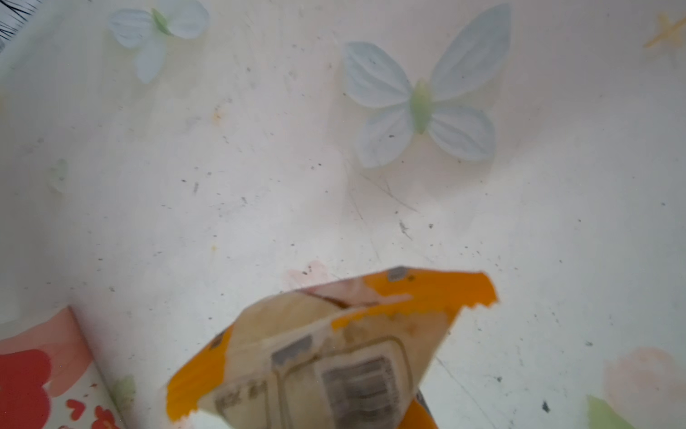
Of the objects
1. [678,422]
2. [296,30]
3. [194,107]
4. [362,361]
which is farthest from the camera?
[194,107]

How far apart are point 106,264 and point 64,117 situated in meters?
0.15

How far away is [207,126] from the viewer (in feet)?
0.81

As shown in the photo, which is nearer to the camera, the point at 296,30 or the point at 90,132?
the point at 296,30

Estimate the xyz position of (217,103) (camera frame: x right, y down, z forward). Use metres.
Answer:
(-0.104, -0.085, 0.244)

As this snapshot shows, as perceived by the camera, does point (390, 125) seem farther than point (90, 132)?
No

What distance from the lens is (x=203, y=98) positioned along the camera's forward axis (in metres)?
0.25

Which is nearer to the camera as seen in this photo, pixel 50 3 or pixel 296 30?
pixel 296 30

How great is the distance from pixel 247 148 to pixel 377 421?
0.21 m

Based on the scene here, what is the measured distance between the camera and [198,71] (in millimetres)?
249

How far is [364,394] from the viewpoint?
0.227 ft

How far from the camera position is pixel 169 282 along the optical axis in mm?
260

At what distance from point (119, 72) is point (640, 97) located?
388 mm

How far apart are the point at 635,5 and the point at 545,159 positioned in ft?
0.27

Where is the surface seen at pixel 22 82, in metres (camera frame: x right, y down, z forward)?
(-0.358, -0.138, 0.318)

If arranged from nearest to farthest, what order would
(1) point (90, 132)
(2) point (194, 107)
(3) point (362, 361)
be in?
1. (3) point (362, 361)
2. (2) point (194, 107)
3. (1) point (90, 132)

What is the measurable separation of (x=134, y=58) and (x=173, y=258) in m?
0.18

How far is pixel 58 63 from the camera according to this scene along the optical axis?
30.1 centimetres

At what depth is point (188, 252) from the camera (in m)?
0.25

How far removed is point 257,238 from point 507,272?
0.17m

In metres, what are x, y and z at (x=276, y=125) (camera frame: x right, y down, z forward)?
(-0.052, -0.063, 0.229)

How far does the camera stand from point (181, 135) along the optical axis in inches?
10.01

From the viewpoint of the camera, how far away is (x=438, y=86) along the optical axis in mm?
197
